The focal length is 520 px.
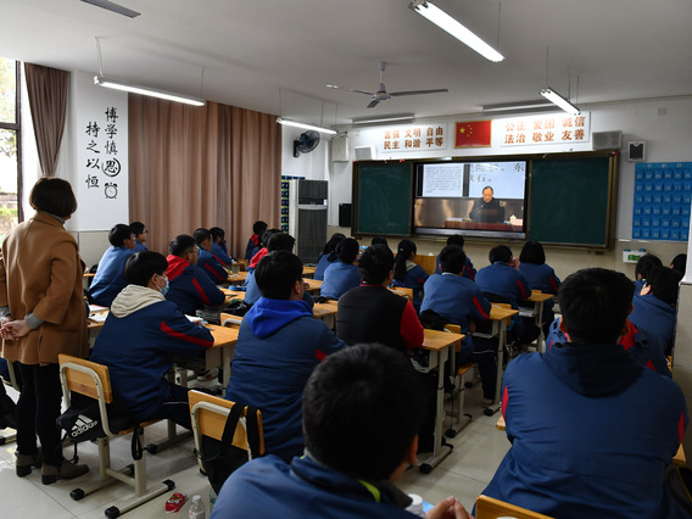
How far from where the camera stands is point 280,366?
6.87 ft

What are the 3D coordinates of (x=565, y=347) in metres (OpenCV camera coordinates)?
(0.64, 0.26, 1.53)

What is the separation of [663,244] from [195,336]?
666cm

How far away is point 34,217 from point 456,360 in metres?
2.69

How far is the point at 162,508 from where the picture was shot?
8.64 ft

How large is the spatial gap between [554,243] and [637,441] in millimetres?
6864

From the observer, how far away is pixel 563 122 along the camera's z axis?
7.70 m

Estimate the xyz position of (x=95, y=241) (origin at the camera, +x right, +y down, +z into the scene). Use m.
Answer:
(-3.20, -0.23, 6.61)

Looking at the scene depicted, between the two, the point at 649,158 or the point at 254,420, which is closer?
the point at 254,420

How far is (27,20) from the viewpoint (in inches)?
179

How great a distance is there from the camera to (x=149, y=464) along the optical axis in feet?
10.1

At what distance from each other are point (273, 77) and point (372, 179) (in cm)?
347

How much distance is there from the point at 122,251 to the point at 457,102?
5.30 m

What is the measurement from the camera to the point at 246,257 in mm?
8405

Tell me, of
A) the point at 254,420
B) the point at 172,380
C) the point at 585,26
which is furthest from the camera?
the point at 585,26

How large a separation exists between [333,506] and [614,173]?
24.8ft

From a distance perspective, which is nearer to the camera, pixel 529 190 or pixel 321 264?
pixel 321 264

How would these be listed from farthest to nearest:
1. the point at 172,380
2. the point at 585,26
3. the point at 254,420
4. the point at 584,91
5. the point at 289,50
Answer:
the point at 584,91 → the point at 289,50 → the point at 585,26 → the point at 172,380 → the point at 254,420

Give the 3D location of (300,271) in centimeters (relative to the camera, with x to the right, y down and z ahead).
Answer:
(-20, 5, 230)

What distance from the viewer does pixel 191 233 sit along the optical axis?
7.85m

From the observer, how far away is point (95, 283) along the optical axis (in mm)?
4426

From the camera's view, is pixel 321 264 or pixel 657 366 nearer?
pixel 657 366

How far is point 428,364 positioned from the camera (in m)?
3.10
